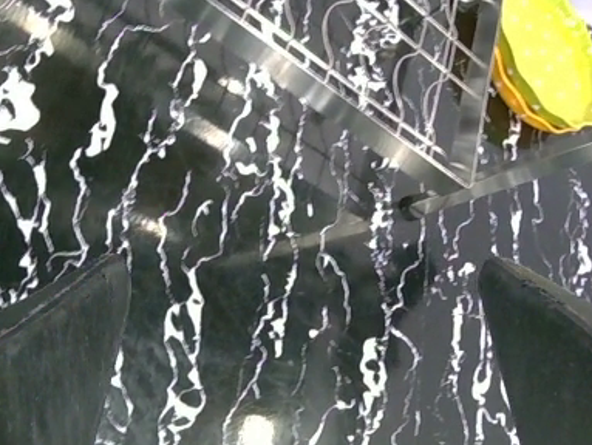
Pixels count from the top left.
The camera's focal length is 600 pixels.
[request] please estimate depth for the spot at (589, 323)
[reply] 9.8 cm
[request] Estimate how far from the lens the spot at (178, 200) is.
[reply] 41.7 cm
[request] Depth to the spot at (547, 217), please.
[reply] 66.1 cm
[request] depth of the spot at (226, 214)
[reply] 43.6 cm
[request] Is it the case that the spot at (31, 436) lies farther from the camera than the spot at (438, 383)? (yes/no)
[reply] No
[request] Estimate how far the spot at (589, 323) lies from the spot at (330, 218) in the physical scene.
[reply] 39.1 cm
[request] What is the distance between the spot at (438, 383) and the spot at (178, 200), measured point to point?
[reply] 27.4 cm
